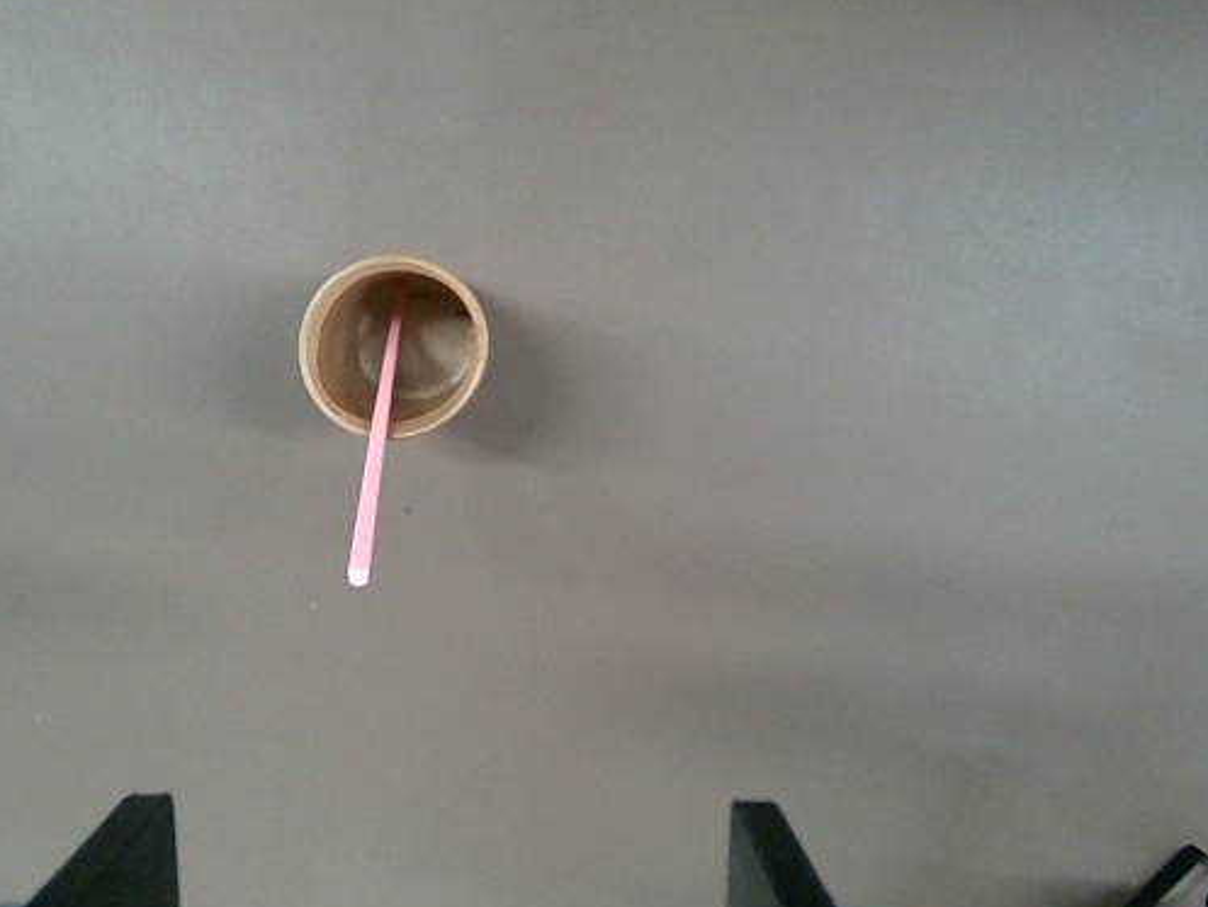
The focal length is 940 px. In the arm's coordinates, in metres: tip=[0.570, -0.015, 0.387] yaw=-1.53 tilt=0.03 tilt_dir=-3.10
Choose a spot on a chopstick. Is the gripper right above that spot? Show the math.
Chopstick: pixel (370, 480)
Spot straight below the gripper: (498, 482)
Offset right in the image ≈ -0.048 m
Offset up in the image ≈ 0.027 m
Image right, in the arm's axes = (cos(yaw), sin(yaw)) = (cos(-1.53), sin(-1.53)) = (0.041, -0.999)
Image up, in the arm's axes = (-sin(yaw), cos(yaw)) = (0.999, 0.041)
Move = offset right × image right + offset up × image up = -0.048 × (0.041, -0.999) + 0.027 × (0.999, 0.041) = (0.025, 0.049) m
Target = tip + move = (0.570, -0.015) + (0.025, 0.049) = (0.595, 0.034) m
Distance to move = √(0.025² + 0.049²) = 0.055 m
Lined up (within 0.02 m)? 0.055 ≥ 0.02, so no
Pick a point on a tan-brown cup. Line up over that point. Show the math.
Tan-brown cup: pixel (438, 358)
Spot straight below the gripper: (498, 482)
Offset right in the image ≈ -0.032 m
Offset up in the image ≈ 0.072 m
Image right, in the arm's axes = (cos(yaw), sin(yaw)) = (cos(-1.53), sin(-1.53)) = (0.041, -0.999)
Image up, in the arm's axes = (-sin(yaw), cos(yaw)) = (0.999, 0.041)
Move = offset right × image right + offset up × image up = -0.032 × (0.041, -0.999) + 0.072 × (0.999, 0.041) = (0.071, 0.035) m
Target = tip + move = (0.570, -0.015) + (0.071, 0.035) = (0.641, 0.020) m
Distance to move = √(0.071² + 0.035²) = 0.079 m
Already lined up (within 0.02 m)? 0.079 ≥ 0.02, so no
